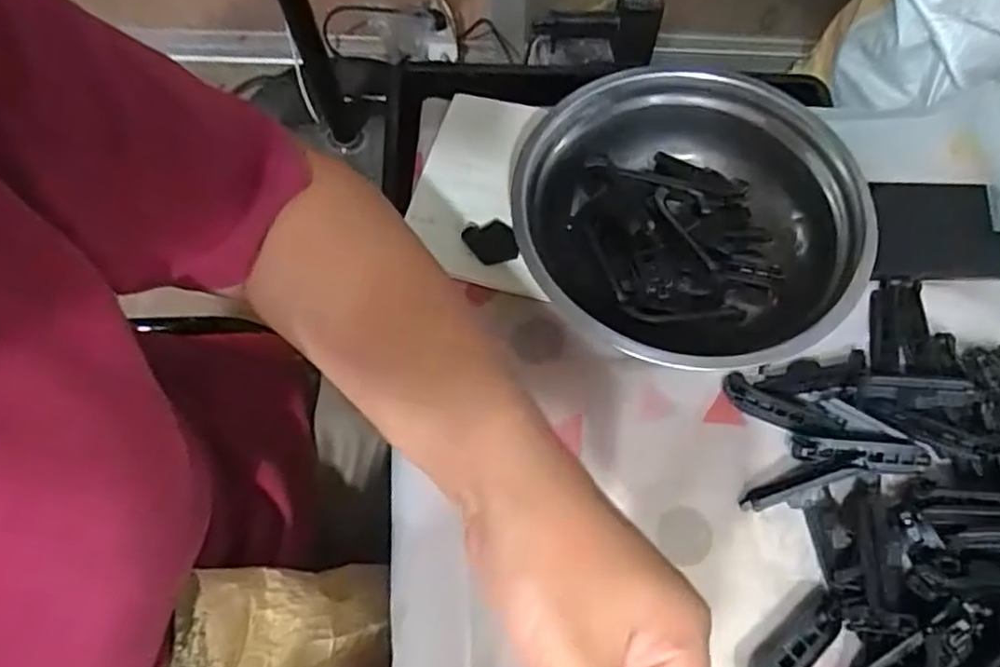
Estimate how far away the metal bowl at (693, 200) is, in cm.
42.2
